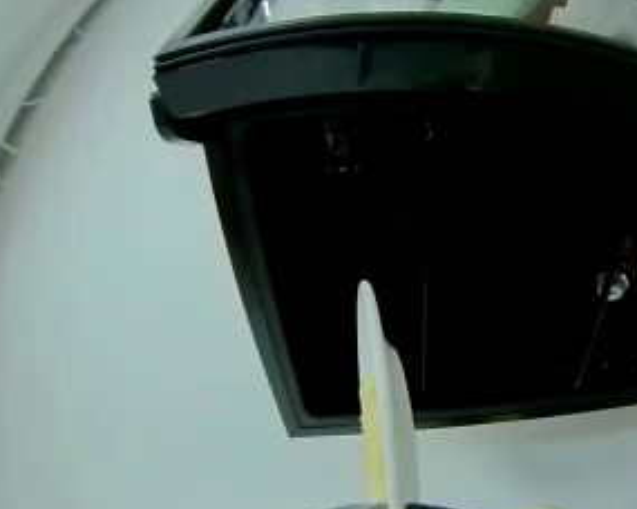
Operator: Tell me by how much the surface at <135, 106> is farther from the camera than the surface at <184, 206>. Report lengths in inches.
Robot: 10.3
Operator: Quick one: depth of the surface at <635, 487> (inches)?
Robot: 19.1
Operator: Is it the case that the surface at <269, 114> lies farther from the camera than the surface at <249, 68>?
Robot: Yes.
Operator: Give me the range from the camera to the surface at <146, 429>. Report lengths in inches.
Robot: 32.8
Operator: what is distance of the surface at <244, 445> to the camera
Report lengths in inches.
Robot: 30.0
